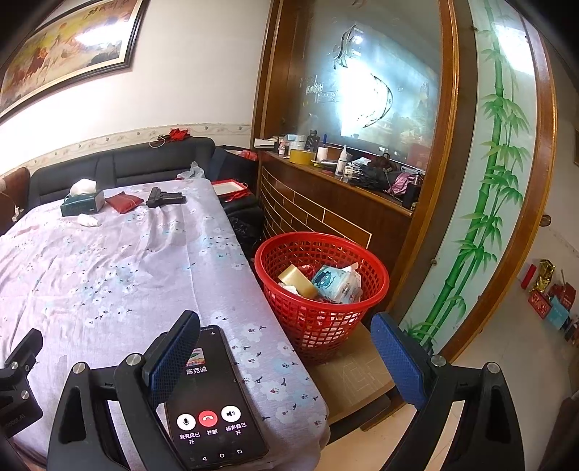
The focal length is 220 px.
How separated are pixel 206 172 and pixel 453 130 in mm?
1494

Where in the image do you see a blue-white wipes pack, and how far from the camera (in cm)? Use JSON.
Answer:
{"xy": [336, 285], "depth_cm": 32.5}

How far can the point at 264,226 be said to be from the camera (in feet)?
4.279

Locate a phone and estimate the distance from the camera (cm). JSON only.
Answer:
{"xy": [213, 401], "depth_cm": 15.6}

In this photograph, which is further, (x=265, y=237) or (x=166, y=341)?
(x=265, y=237)

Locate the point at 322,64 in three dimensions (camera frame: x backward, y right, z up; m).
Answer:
(-0.845, 0.192, 0.967)

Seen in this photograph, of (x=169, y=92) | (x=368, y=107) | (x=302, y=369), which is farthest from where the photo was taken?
(x=169, y=92)

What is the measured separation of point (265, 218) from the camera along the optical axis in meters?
1.278

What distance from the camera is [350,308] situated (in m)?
0.252

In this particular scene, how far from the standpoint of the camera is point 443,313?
53.4 cm

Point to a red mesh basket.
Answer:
(289,249)

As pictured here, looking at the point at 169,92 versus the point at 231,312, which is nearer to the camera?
the point at 231,312

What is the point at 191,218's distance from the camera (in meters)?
0.496

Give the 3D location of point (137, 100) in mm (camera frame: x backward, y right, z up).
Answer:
(-1185, -1204, 1214)

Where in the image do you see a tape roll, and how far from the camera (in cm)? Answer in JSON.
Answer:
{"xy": [297, 282], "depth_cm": 32.7}

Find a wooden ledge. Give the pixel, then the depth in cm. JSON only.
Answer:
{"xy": [331, 178], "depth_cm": 68.7}

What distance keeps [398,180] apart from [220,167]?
1.149 metres

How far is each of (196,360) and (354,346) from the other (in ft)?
1.054

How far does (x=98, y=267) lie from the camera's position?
0.293 meters

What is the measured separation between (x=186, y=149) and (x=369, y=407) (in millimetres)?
1790

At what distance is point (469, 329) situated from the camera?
342 millimetres

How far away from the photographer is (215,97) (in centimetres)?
147.0
